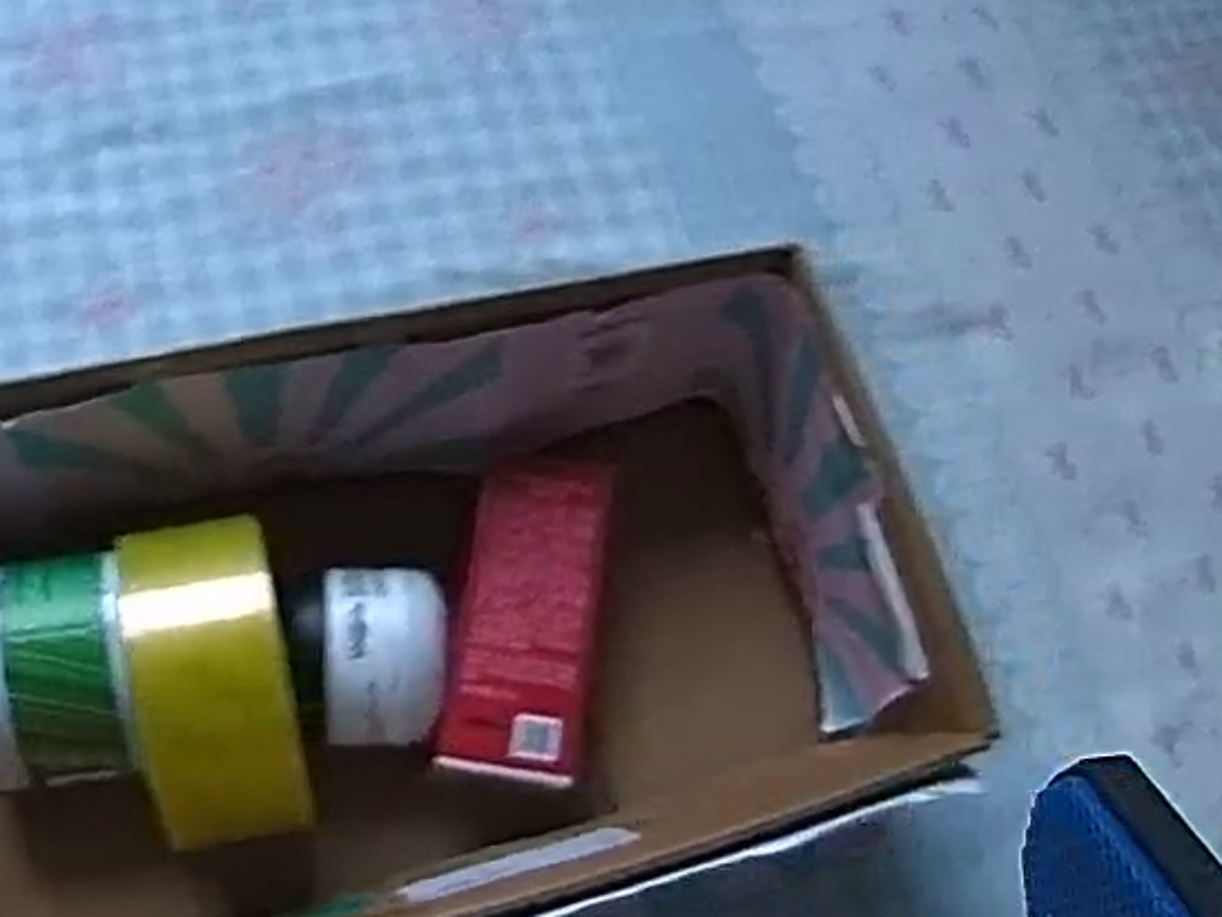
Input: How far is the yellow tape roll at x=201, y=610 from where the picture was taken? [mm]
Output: Around 347 mm.
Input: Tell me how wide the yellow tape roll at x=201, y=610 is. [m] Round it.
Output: I'd estimate 0.04 m.
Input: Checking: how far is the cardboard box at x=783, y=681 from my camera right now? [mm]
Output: It's roughly 435 mm from the lens.
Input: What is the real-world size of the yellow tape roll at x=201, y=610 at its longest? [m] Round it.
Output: It comes to about 0.09 m.
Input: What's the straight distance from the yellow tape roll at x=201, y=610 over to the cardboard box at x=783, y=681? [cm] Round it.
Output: About 20 cm, straight-line.
